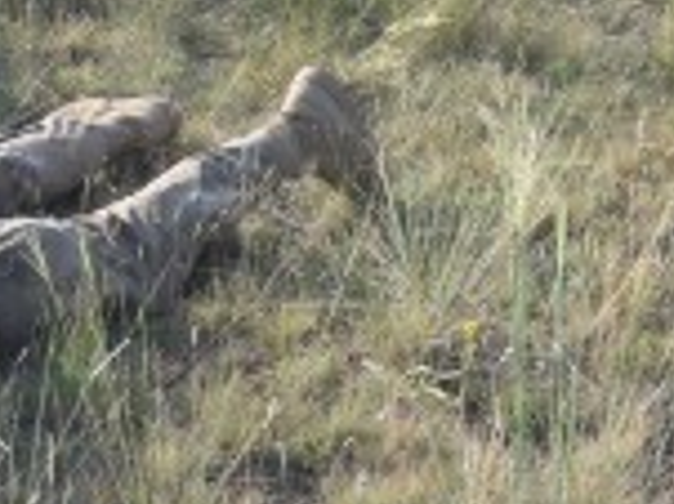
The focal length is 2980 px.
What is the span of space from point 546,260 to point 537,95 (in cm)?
106

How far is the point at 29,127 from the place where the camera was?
24.3 ft

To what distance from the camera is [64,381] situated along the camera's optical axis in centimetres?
633

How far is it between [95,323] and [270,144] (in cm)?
103

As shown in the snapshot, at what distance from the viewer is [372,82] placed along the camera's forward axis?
807 centimetres

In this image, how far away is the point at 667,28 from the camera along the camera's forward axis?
328 inches

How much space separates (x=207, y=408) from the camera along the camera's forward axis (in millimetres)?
6205

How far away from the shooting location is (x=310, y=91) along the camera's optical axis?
7297 mm

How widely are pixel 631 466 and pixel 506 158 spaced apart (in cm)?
105

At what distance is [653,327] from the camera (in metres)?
6.65

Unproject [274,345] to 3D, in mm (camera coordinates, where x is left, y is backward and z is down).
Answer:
(139, -6622, 208)

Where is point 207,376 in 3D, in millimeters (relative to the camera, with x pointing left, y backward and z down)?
(280, -6437, 270)

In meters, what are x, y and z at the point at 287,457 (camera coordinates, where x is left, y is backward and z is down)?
(0.10, -6.15, 0.42)

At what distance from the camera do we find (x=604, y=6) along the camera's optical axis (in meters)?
8.55

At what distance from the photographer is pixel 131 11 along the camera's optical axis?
28.5ft
